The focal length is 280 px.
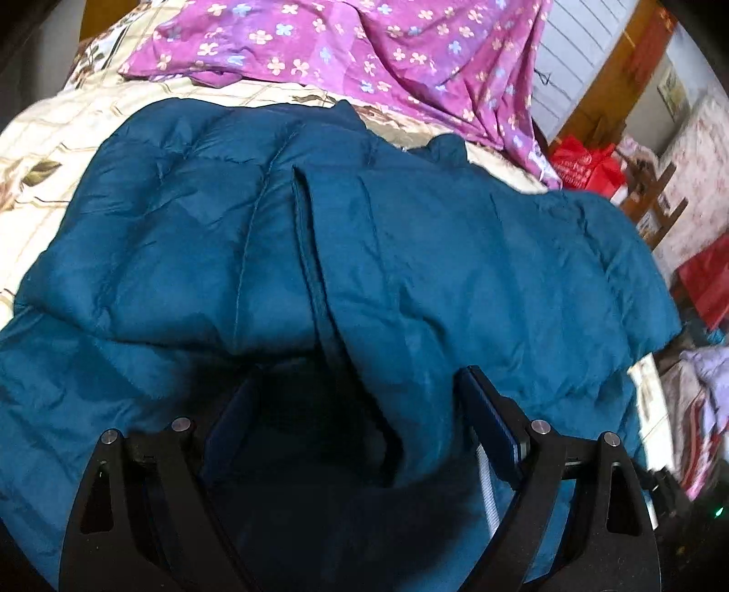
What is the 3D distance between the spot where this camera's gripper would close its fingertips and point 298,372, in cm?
3.3

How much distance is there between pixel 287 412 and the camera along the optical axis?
0.338ft

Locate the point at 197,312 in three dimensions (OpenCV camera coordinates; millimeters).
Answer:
(-64, 6, 97)

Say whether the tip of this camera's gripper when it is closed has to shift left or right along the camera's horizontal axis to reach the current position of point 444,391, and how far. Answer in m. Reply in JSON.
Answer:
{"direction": "right", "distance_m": 0.034}

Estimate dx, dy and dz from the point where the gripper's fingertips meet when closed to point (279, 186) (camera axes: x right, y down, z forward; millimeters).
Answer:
(-45, -96, 12)

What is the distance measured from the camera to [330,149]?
0.17 metres

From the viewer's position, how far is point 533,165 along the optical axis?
2.342 ft

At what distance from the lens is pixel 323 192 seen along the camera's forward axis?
0.385 feet

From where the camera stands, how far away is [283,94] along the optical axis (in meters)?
0.36

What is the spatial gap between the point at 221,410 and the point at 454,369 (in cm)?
9.1

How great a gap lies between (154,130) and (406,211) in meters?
0.18

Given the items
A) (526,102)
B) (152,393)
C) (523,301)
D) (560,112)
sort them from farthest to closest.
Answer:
(560,112) > (526,102) > (523,301) > (152,393)

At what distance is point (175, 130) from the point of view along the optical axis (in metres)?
0.14

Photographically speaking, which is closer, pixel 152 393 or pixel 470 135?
pixel 152 393

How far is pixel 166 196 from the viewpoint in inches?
4.68

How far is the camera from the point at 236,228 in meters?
0.12

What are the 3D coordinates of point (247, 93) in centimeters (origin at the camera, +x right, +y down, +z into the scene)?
(-18.1, -32.6, 33.4)

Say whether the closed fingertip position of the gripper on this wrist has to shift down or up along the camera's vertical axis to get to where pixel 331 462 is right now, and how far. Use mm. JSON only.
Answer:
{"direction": "down", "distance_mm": 30}

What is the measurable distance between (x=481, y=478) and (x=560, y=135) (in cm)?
144.6

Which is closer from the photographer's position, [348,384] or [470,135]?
[348,384]

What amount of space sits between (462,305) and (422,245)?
1.21 inches

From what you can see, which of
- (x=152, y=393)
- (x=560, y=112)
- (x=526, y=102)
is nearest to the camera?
(x=152, y=393)

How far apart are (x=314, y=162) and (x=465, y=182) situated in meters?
0.09

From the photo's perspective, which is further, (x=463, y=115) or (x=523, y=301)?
(x=463, y=115)

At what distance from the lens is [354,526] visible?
0.08 meters

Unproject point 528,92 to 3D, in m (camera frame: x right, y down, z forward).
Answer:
(0.529, -0.647, 0.584)

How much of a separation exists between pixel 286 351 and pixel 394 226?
0.07m
